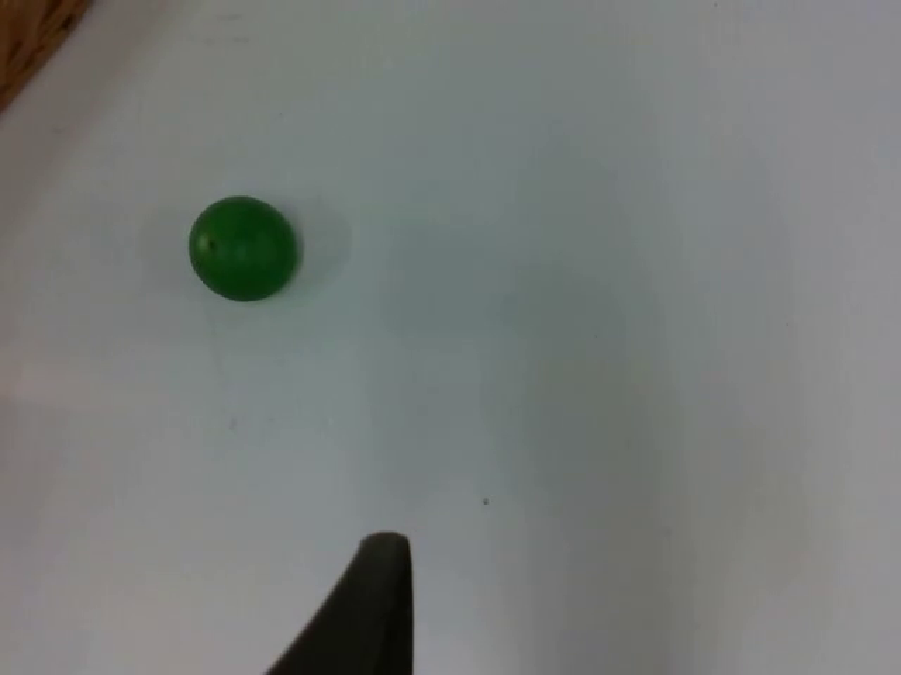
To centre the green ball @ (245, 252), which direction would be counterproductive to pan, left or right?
right
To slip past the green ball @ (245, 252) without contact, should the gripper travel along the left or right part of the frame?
right
